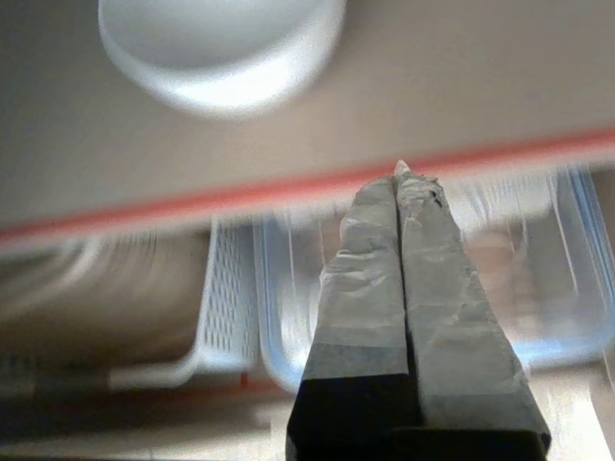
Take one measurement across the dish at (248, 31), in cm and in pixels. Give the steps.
Real size ≈ 11.7 cm
Edges: (99, 31), (340, 31)
Size in the image = 340 − 99 = 241 px
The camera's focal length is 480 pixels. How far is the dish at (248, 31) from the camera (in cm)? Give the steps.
Distance from the camera = focal length × real size / size in the image = 480 × 11.7 / 241 = 23.3 cm
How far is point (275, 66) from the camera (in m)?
0.219
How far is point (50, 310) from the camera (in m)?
0.370
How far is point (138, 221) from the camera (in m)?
0.255
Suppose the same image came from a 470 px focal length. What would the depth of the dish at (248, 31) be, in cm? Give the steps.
Distance from the camera = focal length × real size / size in the image = 470 × 11.7 / 241 = 22.8 cm
